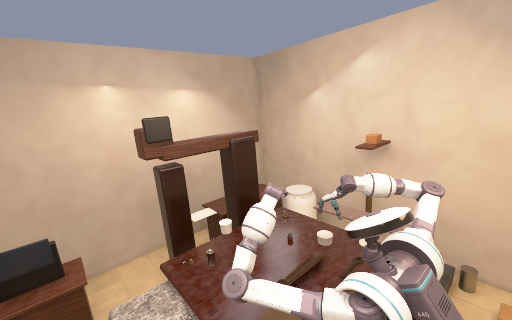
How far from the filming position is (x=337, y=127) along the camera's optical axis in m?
3.058

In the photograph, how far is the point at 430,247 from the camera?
97.0cm

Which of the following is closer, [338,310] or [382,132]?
[338,310]

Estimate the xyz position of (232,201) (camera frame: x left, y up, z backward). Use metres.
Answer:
(0.217, -0.384, -2.213)

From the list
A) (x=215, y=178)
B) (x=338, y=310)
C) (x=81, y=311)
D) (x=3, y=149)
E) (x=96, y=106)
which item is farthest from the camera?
(x=215, y=178)

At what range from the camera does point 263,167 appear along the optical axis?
14.228 ft

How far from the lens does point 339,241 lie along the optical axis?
1.712 metres

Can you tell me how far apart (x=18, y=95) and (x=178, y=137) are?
156.5 centimetres

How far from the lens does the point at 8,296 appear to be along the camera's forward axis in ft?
5.382

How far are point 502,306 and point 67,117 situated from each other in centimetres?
420.0

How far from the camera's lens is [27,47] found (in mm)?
2205

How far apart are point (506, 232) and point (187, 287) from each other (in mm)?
2637

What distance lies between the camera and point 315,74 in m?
3.140

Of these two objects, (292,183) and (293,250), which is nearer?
(293,250)

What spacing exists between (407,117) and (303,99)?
134.1 centimetres

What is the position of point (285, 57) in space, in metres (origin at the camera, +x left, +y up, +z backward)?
(-0.426, 1.478, -3.452)

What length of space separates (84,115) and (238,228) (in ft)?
6.710

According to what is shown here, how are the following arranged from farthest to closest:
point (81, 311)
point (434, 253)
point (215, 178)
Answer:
point (215, 178), point (81, 311), point (434, 253)

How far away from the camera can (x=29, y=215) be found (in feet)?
7.717

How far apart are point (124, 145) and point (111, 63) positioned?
914 mm

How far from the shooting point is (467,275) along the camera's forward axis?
2.130 m

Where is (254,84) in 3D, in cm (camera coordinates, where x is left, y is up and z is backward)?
(2.5, 125.4, -397.7)

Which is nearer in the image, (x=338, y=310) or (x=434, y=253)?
(x=338, y=310)
